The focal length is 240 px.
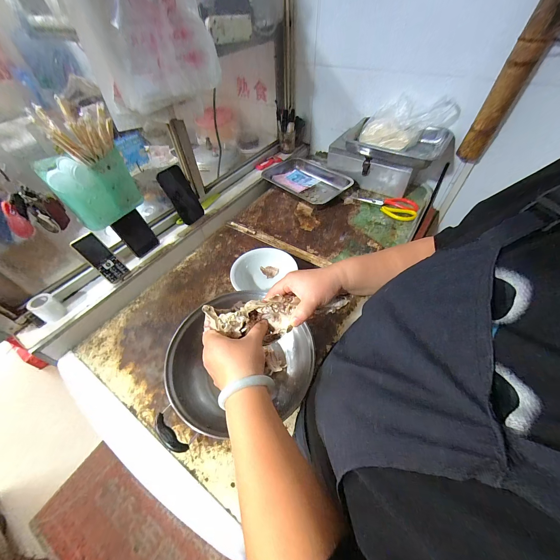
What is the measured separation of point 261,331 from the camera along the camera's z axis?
1.218 ft

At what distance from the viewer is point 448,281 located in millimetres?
230

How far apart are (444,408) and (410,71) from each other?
1029mm

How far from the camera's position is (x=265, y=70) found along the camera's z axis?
0.89 m

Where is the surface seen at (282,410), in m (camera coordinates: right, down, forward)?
(0.004, 0.246, 0.458)

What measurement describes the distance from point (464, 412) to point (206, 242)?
2.402 feet

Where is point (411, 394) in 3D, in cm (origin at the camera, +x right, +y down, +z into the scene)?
(9.9, 8.7, 18.4)

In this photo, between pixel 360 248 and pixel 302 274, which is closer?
pixel 302 274

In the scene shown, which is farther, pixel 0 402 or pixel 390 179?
pixel 0 402

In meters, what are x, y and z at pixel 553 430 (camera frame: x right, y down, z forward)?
(0.133, 0.073, 0.118)

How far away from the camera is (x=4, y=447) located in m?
1.11

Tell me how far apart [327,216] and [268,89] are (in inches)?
26.20

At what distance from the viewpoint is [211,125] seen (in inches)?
41.88

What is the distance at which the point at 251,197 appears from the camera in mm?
920

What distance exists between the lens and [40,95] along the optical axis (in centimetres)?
161.5

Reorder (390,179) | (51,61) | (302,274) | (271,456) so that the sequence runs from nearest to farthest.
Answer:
(271,456), (302,274), (390,179), (51,61)

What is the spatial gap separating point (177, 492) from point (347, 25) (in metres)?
1.08

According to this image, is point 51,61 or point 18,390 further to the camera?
point 51,61

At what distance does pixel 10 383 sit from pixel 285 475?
1.58m

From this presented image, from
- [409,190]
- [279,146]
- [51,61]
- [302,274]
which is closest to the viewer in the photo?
[302,274]

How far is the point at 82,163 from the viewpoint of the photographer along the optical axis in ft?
1.48

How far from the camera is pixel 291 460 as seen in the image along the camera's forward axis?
246mm

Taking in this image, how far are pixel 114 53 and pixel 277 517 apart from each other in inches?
28.17
